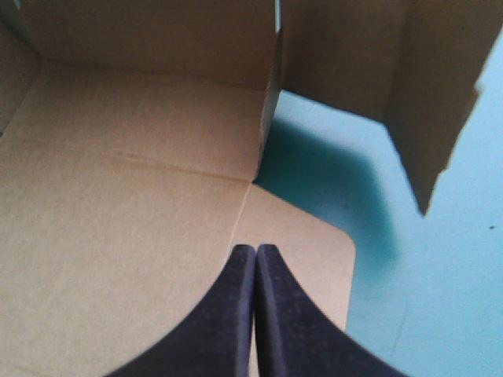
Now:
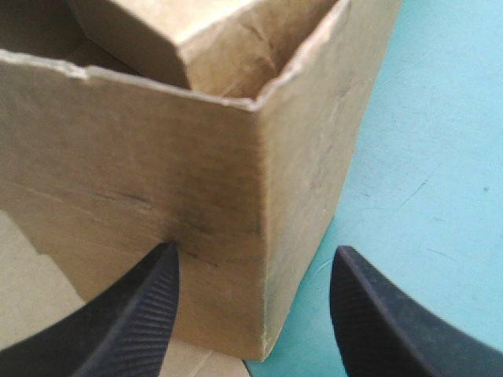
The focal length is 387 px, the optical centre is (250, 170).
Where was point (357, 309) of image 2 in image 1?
on the gripper
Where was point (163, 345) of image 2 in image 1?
on the gripper
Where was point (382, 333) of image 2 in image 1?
on the gripper
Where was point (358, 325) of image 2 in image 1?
on the gripper
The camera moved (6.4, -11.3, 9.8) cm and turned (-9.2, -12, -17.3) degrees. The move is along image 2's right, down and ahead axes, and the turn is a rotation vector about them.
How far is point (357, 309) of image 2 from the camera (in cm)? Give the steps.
In image 1: it moves with the camera, so can't triangulate
Estimated depth ≈ 9.6 cm
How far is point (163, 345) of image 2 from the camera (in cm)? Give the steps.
In image 1: it moves with the camera, so can't triangulate
Estimated depth ≈ 10.6 cm
